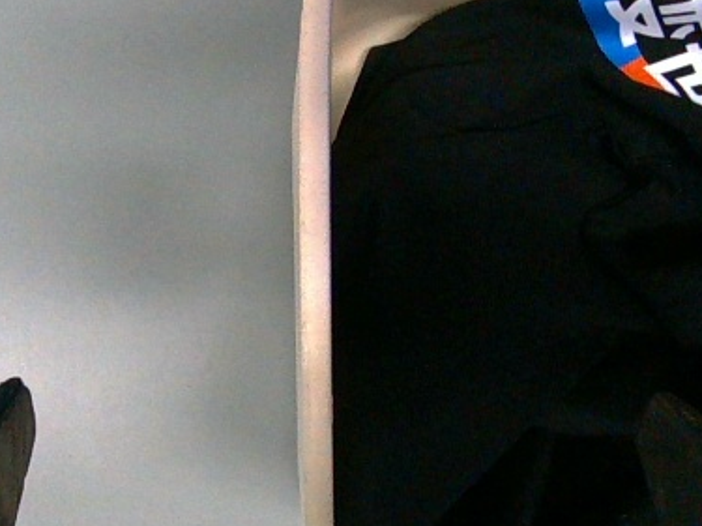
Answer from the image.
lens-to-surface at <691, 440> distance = 0.096 m.
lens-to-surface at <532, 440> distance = 0.258 m.
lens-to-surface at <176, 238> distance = 0.300 m.
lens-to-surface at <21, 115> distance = 0.292 m.
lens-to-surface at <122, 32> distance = 0.298 m.
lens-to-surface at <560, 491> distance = 0.250 m.
